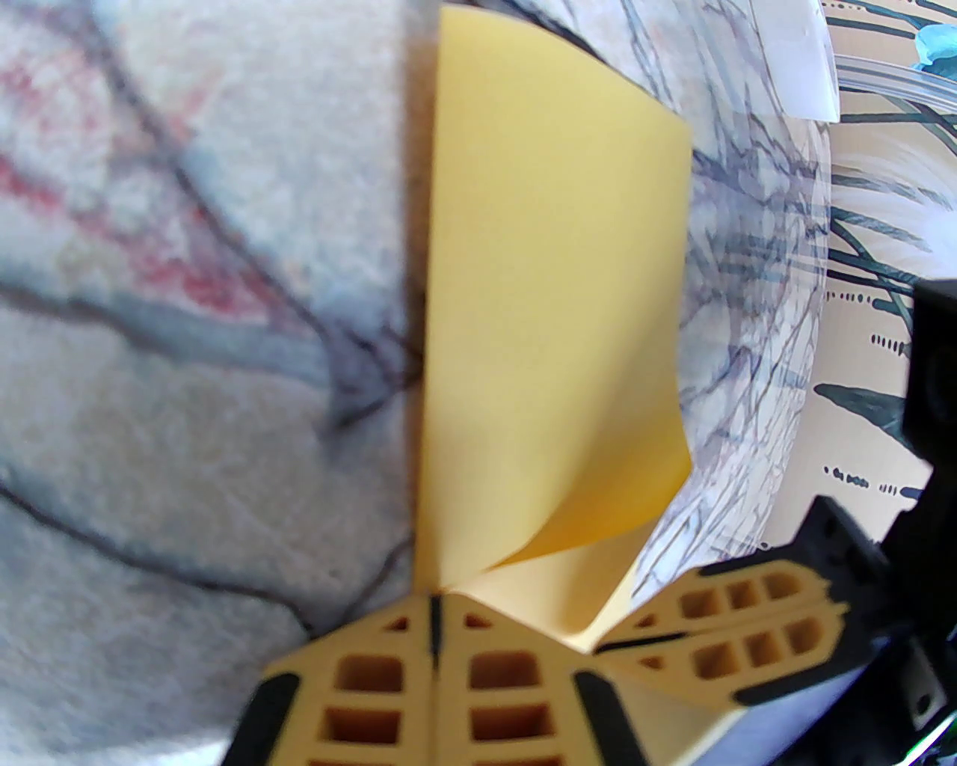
Measured from the fingertips, the yellow paper at pixel <553, 437> is 2 inches away.
